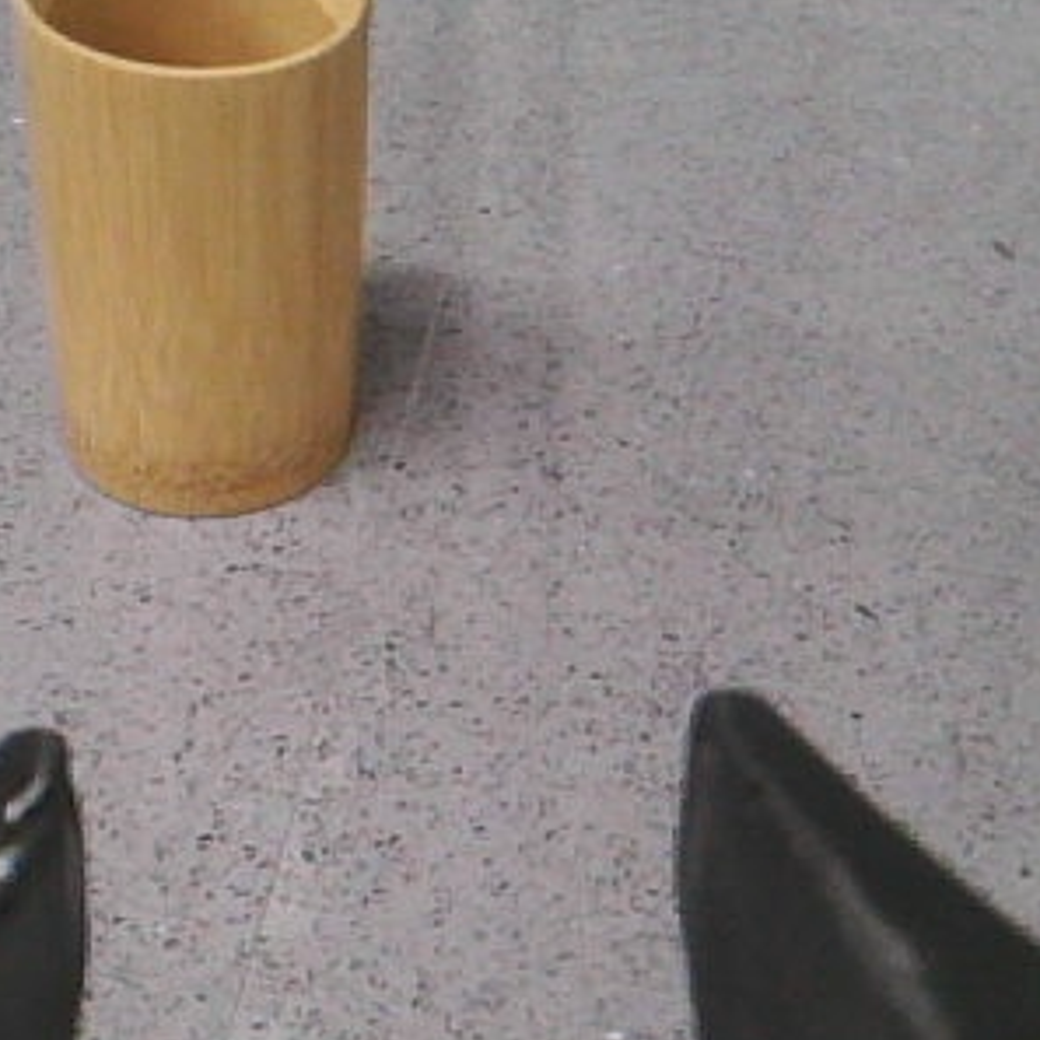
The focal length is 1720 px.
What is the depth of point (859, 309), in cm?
51.4
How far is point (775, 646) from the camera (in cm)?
40.9
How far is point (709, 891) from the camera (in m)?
0.10
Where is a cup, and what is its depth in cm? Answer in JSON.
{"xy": [194, 33], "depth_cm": 43.2}
